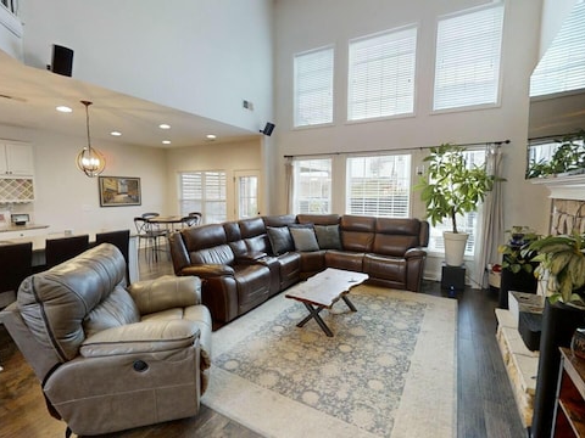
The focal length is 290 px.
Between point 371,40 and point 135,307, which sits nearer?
point 135,307

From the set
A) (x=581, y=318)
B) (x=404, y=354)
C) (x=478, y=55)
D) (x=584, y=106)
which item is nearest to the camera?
(x=581, y=318)

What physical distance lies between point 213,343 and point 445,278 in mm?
3351

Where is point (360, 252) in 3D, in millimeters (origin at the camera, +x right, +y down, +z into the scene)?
(1083, 539, 4753)

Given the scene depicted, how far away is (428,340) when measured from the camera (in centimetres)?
279

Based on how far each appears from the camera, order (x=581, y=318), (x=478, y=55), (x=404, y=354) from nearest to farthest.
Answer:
1. (x=581, y=318)
2. (x=404, y=354)
3. (x=478, y=55)

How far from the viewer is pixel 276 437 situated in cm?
169

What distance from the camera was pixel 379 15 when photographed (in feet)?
16.5

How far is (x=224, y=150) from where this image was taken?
702 cm

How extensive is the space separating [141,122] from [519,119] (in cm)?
566

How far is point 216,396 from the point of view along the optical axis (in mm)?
2013

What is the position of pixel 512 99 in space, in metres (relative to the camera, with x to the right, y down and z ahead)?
(3.08, -1.68, 4.17)

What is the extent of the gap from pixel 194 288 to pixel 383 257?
290 cm

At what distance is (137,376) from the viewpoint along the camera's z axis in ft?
5.15

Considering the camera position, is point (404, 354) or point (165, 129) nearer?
point (404, 354)

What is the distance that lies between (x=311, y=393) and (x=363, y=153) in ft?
13.7

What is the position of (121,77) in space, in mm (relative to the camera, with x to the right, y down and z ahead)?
(-1984, -1643, 3384)

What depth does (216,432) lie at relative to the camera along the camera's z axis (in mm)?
1720

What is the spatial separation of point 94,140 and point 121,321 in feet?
19.5

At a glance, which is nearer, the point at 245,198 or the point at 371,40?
the point at 371,40

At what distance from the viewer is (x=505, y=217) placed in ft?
14.1

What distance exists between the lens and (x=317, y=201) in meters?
5.87

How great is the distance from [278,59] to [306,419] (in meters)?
6.20
